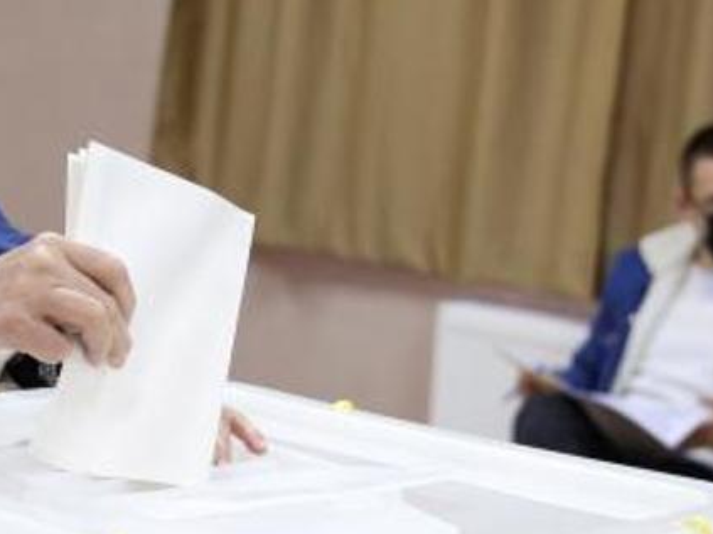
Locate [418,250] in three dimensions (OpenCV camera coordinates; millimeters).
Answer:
(141, -38, 4860)

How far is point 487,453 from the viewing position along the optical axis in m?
1.36

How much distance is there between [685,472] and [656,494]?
2.73 meters

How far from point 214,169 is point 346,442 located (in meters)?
3.83

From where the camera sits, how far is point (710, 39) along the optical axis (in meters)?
4.37

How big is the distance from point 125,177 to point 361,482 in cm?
24

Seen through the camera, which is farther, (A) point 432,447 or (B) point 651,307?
(B) point 651,307

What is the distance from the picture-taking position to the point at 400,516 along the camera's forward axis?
1.20 meters

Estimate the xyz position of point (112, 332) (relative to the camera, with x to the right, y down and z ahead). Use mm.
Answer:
(-136, 37, 1175)

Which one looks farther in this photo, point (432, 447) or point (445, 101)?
point (445, 101)

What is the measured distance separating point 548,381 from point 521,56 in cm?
84

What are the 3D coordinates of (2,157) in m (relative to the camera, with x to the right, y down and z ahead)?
(-0.98, -0.30, 5.82)

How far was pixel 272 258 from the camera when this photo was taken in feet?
17.2

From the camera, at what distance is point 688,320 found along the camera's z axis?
4.22 meters

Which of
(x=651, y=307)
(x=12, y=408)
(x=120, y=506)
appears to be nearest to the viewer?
(x=120, y=506)

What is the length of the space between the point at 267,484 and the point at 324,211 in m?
3.76

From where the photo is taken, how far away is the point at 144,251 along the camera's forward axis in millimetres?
1208

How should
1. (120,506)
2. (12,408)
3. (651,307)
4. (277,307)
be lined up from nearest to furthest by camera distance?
(120,506), (12,408), (651,307), (277,307)

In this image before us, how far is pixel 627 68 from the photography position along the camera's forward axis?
4.54 meters

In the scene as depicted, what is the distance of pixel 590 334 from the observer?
4.37 meters

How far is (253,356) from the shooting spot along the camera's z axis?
17.3 ft

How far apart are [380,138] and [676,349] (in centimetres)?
100

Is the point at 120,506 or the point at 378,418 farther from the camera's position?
the point at 378,418
